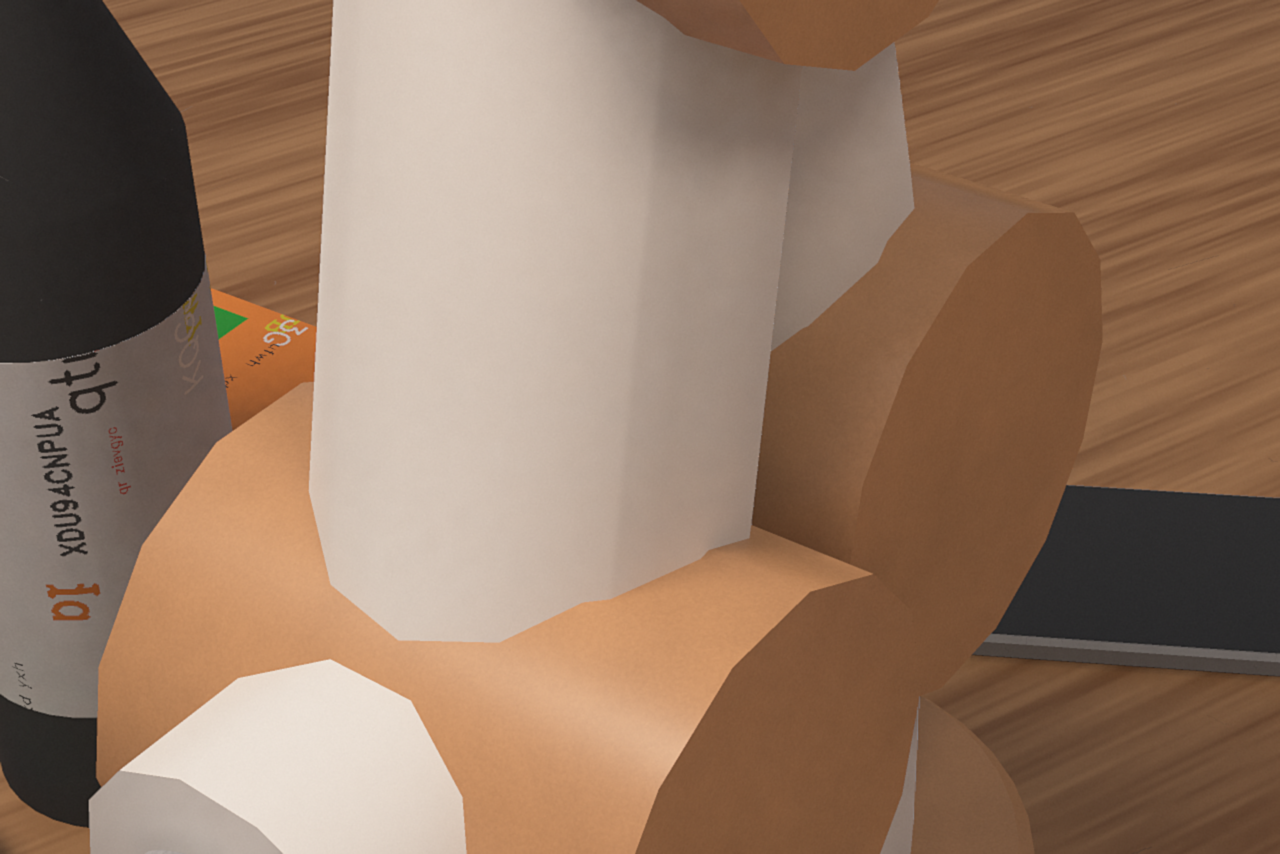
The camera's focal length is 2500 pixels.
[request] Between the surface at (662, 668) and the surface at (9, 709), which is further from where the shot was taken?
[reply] the surface at (9, 709)
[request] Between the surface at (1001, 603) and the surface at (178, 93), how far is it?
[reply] about 564 millimeters
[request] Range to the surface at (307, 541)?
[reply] about 444 millimeters
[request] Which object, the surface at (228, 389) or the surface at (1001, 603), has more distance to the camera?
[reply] the surface at (228, 389)
